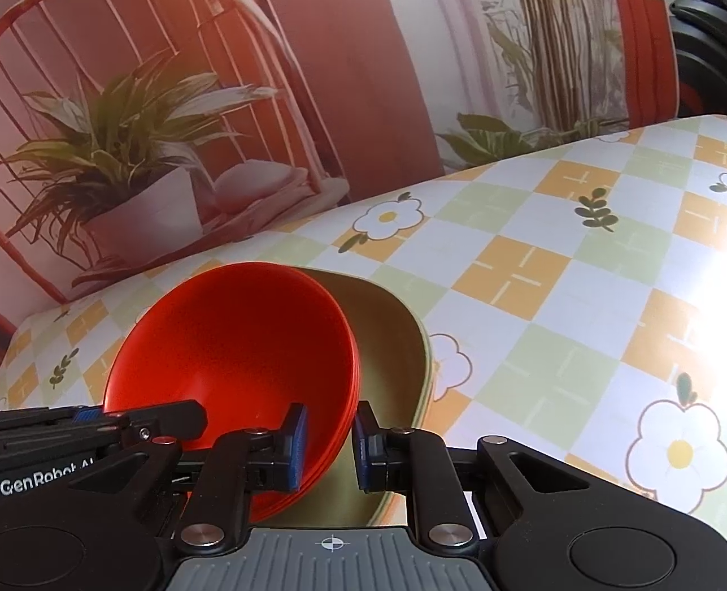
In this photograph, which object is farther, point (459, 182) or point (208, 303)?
point (459, 182)

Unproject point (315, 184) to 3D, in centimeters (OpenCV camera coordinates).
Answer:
(-5.4, -12.8, 47.2)

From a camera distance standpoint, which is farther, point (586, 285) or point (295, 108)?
point (295, 108)

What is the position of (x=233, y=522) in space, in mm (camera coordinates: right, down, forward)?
(-20, 36, 58)

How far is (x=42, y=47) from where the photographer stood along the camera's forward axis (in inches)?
10.30

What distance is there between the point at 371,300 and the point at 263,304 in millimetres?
56

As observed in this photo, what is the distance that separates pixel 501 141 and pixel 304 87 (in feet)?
0.804

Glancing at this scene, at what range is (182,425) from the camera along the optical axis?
16.0cm

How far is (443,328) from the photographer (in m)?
0.245

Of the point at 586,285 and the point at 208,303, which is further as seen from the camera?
the point at 586,285

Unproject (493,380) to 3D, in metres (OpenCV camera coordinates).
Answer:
(0.069, 0.044, 0.211)

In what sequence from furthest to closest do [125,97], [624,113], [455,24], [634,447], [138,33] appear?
[624,113] > [455,24] > [125,97] > [138,33] > [634,447]

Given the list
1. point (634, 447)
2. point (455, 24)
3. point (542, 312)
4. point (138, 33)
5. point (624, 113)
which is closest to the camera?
point (634, 447)

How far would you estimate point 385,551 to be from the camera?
5.4 centimetres

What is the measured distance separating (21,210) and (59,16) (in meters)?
0.235

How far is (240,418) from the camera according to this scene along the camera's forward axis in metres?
0.187

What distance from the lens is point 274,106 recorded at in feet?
1.303

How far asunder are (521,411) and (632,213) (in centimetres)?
17.3

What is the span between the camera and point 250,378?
0.191 metres

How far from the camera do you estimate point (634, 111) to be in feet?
1.513

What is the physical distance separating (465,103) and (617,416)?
0.388 meters

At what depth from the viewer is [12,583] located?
0.031 metres

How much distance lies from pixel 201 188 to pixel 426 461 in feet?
1.391
